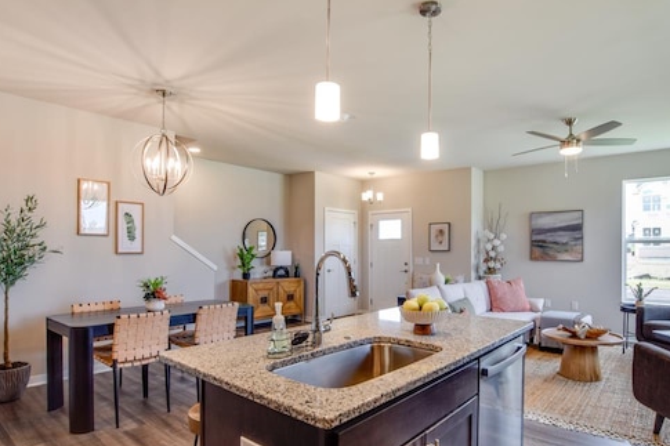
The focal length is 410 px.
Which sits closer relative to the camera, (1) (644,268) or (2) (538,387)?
(2) (538,387)

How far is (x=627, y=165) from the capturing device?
5.71 m

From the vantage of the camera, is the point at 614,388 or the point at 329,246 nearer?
the point at 614,388

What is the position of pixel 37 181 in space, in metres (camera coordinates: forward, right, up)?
(4.16, -2.80, 0.38)

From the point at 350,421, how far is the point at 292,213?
22.1 ft

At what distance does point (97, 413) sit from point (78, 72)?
8.85ft

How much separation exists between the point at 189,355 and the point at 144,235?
11.5ft

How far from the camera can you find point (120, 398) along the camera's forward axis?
3.64 meters

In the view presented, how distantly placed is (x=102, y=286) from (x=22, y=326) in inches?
28.5

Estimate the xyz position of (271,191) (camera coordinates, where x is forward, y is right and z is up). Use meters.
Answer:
(7.63, -1.13, 0.56)

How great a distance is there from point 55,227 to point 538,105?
4822mm

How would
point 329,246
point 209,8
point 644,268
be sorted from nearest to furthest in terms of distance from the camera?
point 209,8 < point 644,268 < point 329,246

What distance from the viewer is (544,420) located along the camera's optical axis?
2.95m

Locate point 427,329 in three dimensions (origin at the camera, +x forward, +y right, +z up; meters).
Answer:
(2.03, 0.47, -0.54)

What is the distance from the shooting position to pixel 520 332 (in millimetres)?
2146

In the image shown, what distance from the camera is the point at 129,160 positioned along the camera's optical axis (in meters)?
4.72

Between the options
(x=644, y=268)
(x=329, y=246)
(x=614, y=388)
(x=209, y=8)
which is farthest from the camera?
(x=329, y=246)

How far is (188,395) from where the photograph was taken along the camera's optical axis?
12.0ft

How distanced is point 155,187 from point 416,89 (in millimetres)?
2737

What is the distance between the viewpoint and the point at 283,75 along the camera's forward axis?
345cm

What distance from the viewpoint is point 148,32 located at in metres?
2.85

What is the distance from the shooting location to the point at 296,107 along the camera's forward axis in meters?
4.18

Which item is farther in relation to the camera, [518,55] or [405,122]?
[405,122]
